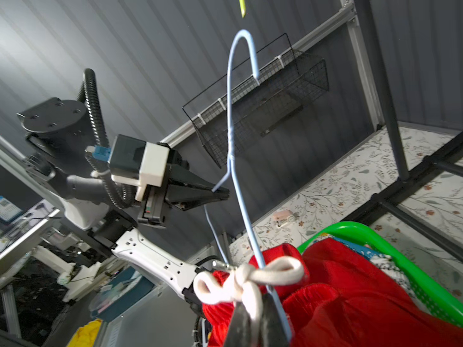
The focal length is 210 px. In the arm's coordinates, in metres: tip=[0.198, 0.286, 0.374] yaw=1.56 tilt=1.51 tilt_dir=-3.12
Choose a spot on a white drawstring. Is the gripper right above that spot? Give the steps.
White drawstring: at (260, 278)
Spot straight below the gripper: (259, 306)
Gap right in the image ≈ 0.007 m
Gap up in the image ≈ 0.003 m
Image right, in the arm's axes = (cos(yaw), sin(yaw)) = (cos(1.56), sin(1.56)) = (0.011, 1.000)
Image up, in the arm's axes = (-sin(yaw), cos(yaw)) = (-1.000, 0.011)
Move = gap right × image right + gap up × image up = 0.007 × (0.011, 1.000) + 0.003 × (-1.000, 0.011) = (-0.003, 0.007) m
Goal = tip + move = (0.198, 0.286) + (-0.003, 0.007) = (0.195, 0.293) m
Distance to move = √((-0.003)² + 0.007²) = 0.008 m
Lined up (within 0.02 m)? 0.008 < 0.02, so yes
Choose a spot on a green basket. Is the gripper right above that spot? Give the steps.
Green basket: at (348, 226)
Spot straight below the gripper: (259, 306)
Gap right in the image ≈ 0.067 m
Gap up in the image ≈ 0.273 m
Image right, in the arm's axes = (cos(yaw), sin(yaw)) = (cos(1.56), sin(1.56)) = (0.011, 1.000)
Image up, in the arm's axes = (-sin(yaw), cos(yaw)) = (-1.000, 0.011)
Move = gap right × image right + gap up × image up = 0.067 × (0.011, 1.000) + 0.273 × (-1.000, 0.011) = (-0.272, 0.070) m
Goal = tip + move = (0.198, 0.286) + (-0.272, 0.070) = (-0.074, 0.356) m
Distance to move = √((-0.272)² + 0.070²) = 0.281 m
Lined up (within 0.02 m)? 0.281 ≥ 0.02, so no
